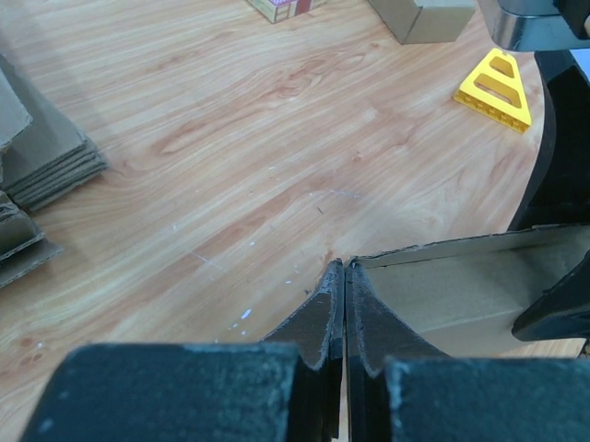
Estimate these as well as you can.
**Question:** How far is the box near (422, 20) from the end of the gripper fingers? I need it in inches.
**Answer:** The distance separating the box near (422, 20) from the fingertips is 16.5 in.

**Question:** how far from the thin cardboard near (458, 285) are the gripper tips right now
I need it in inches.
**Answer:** The gap between the jaw tips and the thin cardboard near (458, 285) is about 2.0 in.

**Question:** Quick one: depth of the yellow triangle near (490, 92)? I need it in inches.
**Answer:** Along the camera's viewing axis, the yellow triangle near (490, 92) is 19.6 in out.

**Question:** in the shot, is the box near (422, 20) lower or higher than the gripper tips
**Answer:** The box near (422, 20) is higher in the shot.

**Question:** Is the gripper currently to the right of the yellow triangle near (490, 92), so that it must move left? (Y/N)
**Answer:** N

